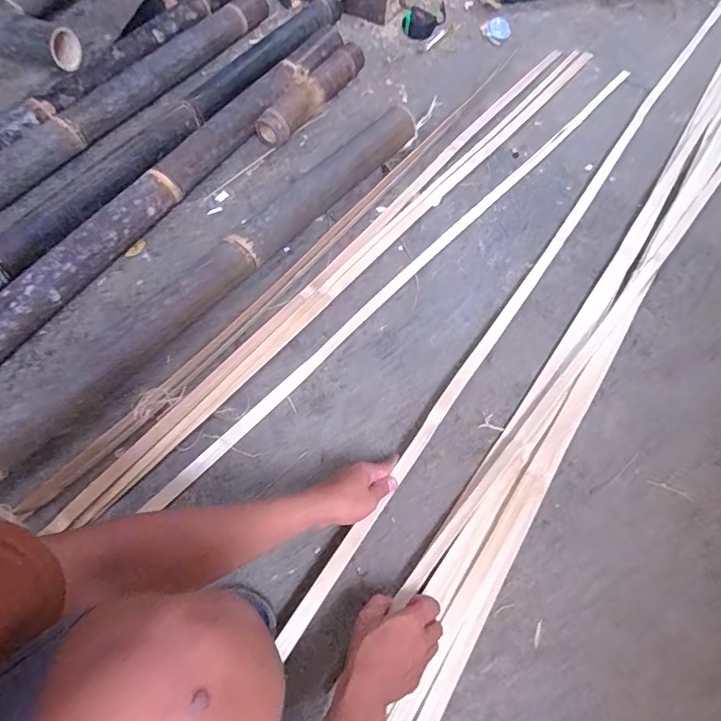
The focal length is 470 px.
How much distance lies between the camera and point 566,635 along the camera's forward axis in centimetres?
59.2

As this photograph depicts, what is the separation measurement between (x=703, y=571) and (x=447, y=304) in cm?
53.2

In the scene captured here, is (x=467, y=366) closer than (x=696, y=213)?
Yes

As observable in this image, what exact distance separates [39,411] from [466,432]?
2.031 ft

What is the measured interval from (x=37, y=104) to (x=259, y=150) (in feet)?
1.493

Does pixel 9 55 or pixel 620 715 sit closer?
pixel 620 715

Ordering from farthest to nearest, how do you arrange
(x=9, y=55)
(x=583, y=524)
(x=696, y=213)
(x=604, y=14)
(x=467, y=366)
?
(x=604, y=14)
(x=9, y=55)
(x=696, y=213)
(x=467, y=366)
(x=583, y=524)

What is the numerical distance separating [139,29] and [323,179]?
0.710 meters

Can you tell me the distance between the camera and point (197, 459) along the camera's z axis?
2.266 feet

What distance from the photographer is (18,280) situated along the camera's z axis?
0.747 metres

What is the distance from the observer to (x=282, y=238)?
0.862 meters

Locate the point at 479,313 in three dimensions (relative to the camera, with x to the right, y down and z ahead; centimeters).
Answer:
(21.0, -8.2, 82.4)

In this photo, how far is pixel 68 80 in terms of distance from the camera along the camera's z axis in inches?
40.57

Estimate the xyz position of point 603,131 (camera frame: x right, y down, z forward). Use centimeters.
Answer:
(55.5, -52.3, 106.5)

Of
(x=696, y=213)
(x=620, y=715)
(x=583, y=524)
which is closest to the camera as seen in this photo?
(x=620, y=715)

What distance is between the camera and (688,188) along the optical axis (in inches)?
37.67

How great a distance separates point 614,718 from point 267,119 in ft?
3.735

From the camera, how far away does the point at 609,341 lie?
76.0cm

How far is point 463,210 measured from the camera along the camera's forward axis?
947 millimetres

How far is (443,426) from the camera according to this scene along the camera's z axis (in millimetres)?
729

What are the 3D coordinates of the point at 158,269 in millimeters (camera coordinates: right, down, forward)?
(-379, -172, 875)

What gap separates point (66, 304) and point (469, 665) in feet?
2.756

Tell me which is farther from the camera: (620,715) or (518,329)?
(518,329)
